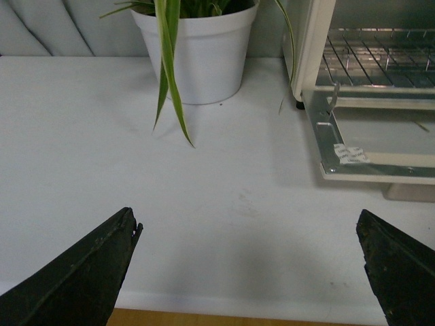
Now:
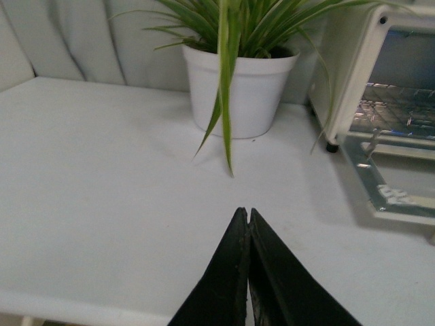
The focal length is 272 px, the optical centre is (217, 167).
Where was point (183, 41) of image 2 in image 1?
[131, 5]
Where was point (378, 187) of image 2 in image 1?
[334, 146]
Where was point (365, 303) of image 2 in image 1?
[308, 264]
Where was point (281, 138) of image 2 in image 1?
[250, 99]
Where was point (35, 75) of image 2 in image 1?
[1, 55]
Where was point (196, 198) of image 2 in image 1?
[156, 173]
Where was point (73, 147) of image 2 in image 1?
[37, 130]
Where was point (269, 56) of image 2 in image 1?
[219, 13]
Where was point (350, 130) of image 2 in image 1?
[316, 85]
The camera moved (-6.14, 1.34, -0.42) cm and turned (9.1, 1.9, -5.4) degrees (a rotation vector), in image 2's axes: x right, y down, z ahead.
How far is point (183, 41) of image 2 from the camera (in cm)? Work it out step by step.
In image 1: (131, 5)
Lens distortion: small
With the camera's turn undone = (131, 5) rotated by (-9.1, -1.9, 5.4) degrees = (141, 51)
Parallax in x = 141 − 183 = -42 px
Pixels from centre = 141 − 217 = -76 px
Depth = (focal length × move right − pixels from centre × move ahead) / parallax = (272 × (-6.14) − (-76) × (-0.42)) / (-42) = (-1670.08 − 31.92) / (-42) = -1702 / (-42) = 40.5 cm
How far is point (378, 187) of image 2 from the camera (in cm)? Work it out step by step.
In image 1: (334, 146)
Lens distortion: small
With the camera's turn undone = (334, 146) rotated by (-9.1, -1.9, 5.4) degrees = (323, 200)
Parallax in x = 323 − 378 = -55 px
Pixels from centre = 323 − 217 = 106 px
Depth = (focal length × move right − pixels from centre × move ahead) / parallax = (272 × (-6.14) − 106 × (-0.42)) / (-55) = (-1670.08 − (-44.52)) / (-55) = -1625.56 / (-55) = 29.6 cm
